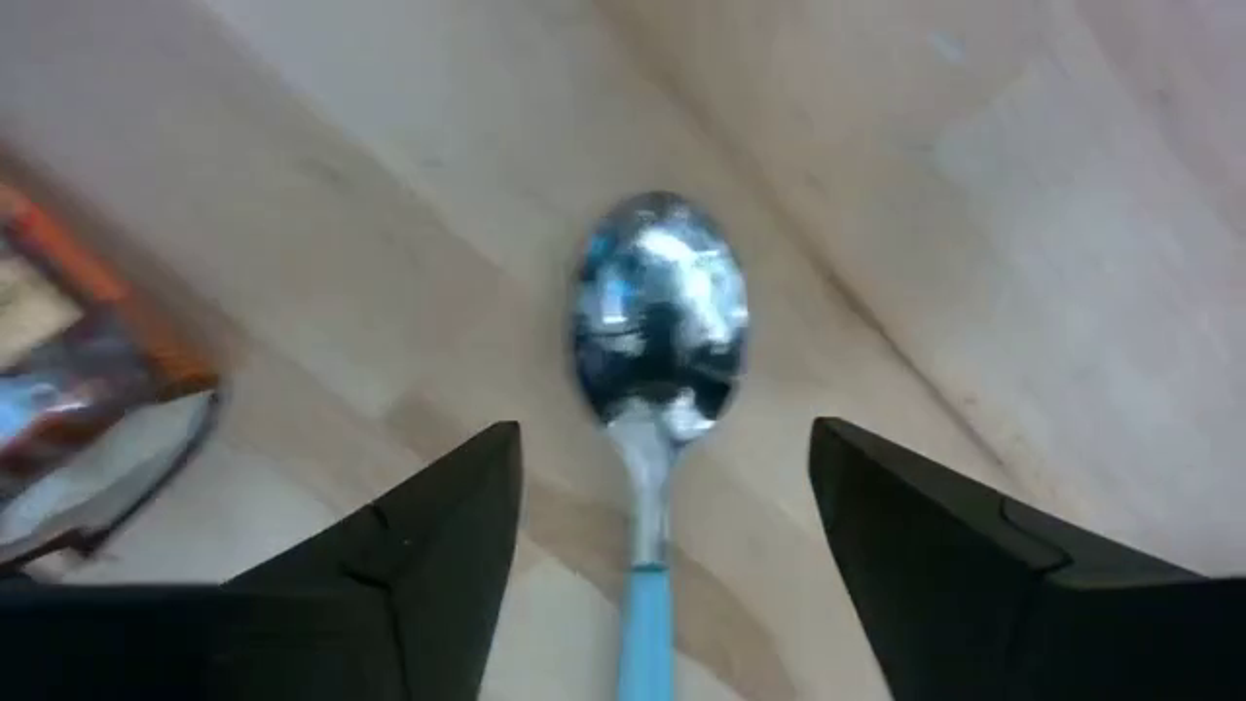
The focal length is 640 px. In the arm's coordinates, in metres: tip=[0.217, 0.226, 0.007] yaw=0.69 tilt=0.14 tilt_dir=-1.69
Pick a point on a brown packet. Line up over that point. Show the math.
Brown packet: pixel (88, 421)
Where the gripper would land: (681, 436)
Gap right in the picture: about -0.094 m
Gap up in the picture: about 0.010 m
Picture right, in the arm's axes = (cos(yaw), sin(yaw)) = (cos(0.69), sin(0.69)) = (0.771, 0.637)
Picture up, in the arm's axes = (-sin(yaw), cos(yaw)) = (-0.637, 0.771)
Move = gap right * picture right + gap up * picture up = -0.094 * (0.771, 0.637) + 0.010 * (-0.637, 0.771) = (-0.079, -0.052) m
Target = tip + move = (0.217, 0.226) + (-0.079, -0.052) = (0.138, 0.174) m
Distance to move = sqrt((-0.079)^2 + (-0.052)^2) = 0.095 m
Lined up already (within 0.02 m)? 0.095 >= 0.02, so no
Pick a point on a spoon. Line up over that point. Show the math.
Spoon: pixel (655, 370)
Where the gripper would land: (681, 436)
Gap right in the picture: about -0.006 m
Gap up in the picture: about 0.014 m
Picture right, in the arm's axes = (cos(yaw), sin(yaw)) = (cos(0.69), sin(0.69)) = (0.771, 0.637)
Picture up, in the arm's axes = (-sin(yaw), cos(yaw)) = (-0.637, 0.771)
Move = gap right * picture right + gap up * picture up = -0.006 * (0.771, 0.637) + 0.014 * (-0.637, 0.771) = (-0.014, 0.007) m
Target = tip + move = (0.217, 0.226) + (-0.014, 0.007) = (0.203, 0.233) m
Distance to move = sqrt((-0.014)^2 + 0.007^2) = 0.016 m
Lined up already (within 0.02 m)? 0.016 < 0.02, so yes
